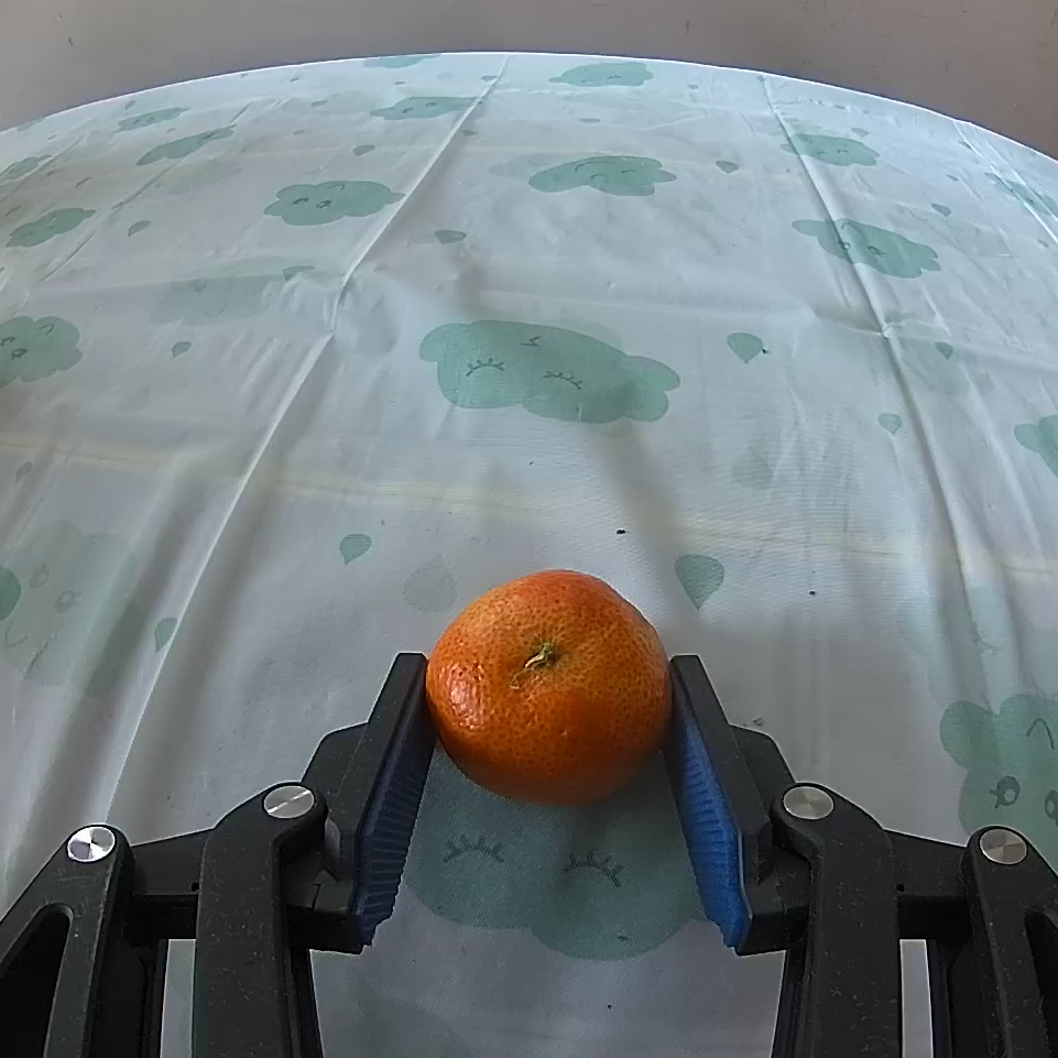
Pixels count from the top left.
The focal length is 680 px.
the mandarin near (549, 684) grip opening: 38 mm.
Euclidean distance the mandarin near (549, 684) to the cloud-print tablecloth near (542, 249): 179 mm.
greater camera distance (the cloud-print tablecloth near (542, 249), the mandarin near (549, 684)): The cloud-print tablecloth.
